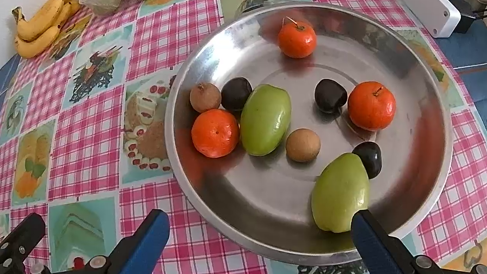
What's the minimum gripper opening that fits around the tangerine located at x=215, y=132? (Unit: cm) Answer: 4
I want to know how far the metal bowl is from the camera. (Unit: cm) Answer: 18
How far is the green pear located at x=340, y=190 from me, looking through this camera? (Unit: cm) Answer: 14
